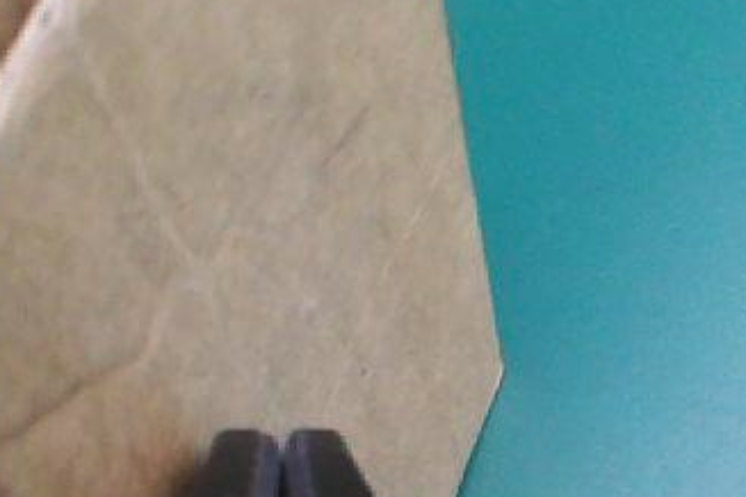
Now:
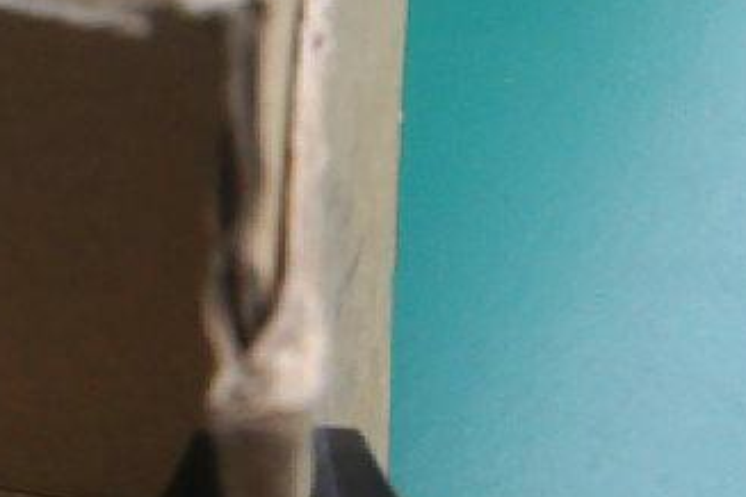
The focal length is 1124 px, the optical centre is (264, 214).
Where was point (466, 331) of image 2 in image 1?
[527, 130]
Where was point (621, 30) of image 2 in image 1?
out of view
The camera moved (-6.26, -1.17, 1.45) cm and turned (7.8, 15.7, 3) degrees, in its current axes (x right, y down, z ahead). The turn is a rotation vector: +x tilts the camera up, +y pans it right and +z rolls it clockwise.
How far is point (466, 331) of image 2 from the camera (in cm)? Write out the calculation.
In image 1: (527, 130)
Lens distortion: small
Corrected for the turn = (527, 130) rotated by (-7.8, -15.7, -3) degrees = (213, 279)
Disparity in x = 213 - 466 = -253 px
Pixels from centre = 213 - 264 = -51 px
Depth = (focal length · move right - pixels from centre · move ahead) / disparity = (1124 · (-6.26) - (-51) · 1.45) / (-253) = (-7036.24 - (-73.95)) / (-253) = -6962.29 / (-253) = 27.5 cm
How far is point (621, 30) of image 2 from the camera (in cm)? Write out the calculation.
In image 1: out of view, so can't triangulate
Estimated depth ≈ 32.8 cm
